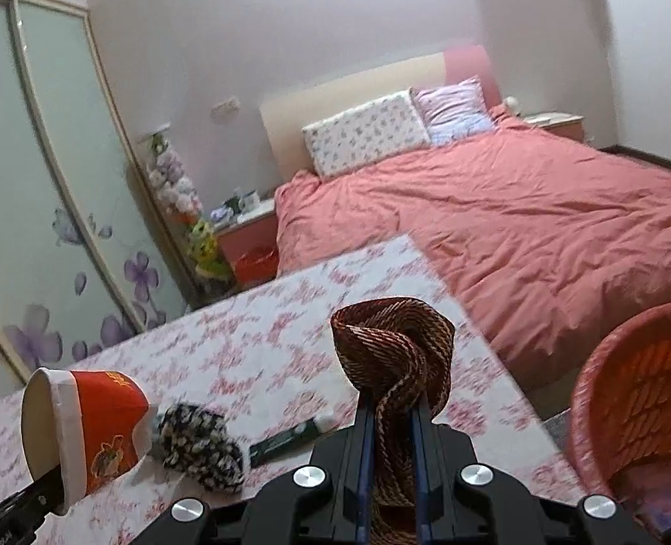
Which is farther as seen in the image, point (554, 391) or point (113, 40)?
point (113, 40)

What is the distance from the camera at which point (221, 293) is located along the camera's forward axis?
2454 mm

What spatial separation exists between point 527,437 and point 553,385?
1.719ft

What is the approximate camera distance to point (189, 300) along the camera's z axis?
8.162ft

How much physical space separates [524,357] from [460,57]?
2.132 m

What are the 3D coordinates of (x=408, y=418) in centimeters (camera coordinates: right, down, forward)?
(1.8, 3.8, 9.8)

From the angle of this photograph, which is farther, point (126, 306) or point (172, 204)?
point (172, 204)

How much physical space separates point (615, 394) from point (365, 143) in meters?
1.996

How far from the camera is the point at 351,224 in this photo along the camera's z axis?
4.665ft

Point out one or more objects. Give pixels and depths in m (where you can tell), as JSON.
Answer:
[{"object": "pink cover", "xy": [525, 217], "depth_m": 1.054}, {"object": "brown striped cloth", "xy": [396, 359], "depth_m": 0.106}, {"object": "patterned cloth", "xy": [203, 449], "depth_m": 0.271}, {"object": "dark green tube", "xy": [293, 439], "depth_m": 0.287}, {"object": "wardrobe", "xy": [9, 172]}]

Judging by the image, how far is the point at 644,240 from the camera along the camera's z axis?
2.362ft

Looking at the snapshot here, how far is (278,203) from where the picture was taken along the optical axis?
6.826 feet

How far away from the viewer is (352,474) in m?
0.075

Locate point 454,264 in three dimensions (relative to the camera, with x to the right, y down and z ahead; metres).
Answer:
(0.286, -0.021, 0.933)

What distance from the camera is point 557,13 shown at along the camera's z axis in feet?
6.676

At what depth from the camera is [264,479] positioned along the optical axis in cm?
26.3

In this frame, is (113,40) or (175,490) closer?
(175,490)

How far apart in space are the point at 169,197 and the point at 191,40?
97.3 cm
